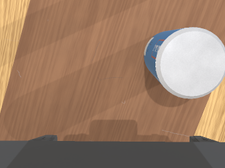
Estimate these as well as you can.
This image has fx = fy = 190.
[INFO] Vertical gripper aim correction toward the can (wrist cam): up
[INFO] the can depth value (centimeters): 19.4
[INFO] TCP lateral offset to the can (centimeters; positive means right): 6.4
